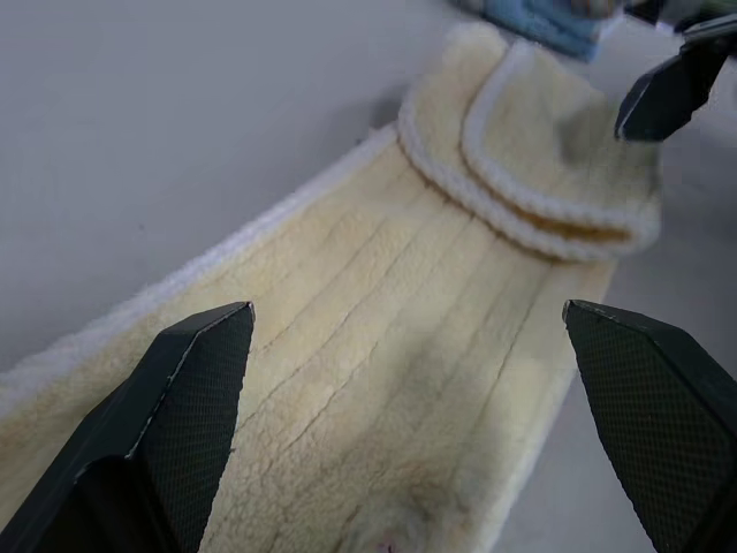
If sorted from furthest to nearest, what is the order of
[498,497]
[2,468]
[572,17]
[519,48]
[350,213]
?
1. [572,17]
2. [519,48]
3. [350,213]
4. [498,497]
5. [2,468]

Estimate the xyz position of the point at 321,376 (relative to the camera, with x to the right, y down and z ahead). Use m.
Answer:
(-0.013, 0.026, 0.123)

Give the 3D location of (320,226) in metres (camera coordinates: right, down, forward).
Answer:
(-0.017, -0.019, 0.164)

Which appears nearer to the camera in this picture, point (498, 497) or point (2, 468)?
point (2, 468)

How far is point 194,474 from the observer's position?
0.069 meters

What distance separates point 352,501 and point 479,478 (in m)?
0.036

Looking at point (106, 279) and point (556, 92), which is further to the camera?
point (556, 92)

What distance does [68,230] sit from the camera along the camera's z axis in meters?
0.147

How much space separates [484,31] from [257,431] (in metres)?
0.230

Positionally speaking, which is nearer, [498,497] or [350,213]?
[498,497]

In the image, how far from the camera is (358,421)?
117 mm

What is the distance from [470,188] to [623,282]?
0.258 ft

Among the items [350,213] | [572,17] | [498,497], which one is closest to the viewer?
[498,497]

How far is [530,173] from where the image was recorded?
0.202 m

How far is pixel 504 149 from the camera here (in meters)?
0.207

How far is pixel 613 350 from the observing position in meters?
0.083

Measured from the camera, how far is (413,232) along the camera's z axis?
0.569 ft

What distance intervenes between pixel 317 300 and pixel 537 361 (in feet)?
0.253

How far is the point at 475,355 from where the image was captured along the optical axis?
14.3 cm

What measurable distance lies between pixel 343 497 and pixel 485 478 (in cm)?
4.0

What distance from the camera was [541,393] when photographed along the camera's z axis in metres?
0.145

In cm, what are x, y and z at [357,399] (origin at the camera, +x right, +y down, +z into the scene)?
(-0.3, 3.2, 12.1)

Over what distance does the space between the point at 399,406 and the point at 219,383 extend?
0.057 meters
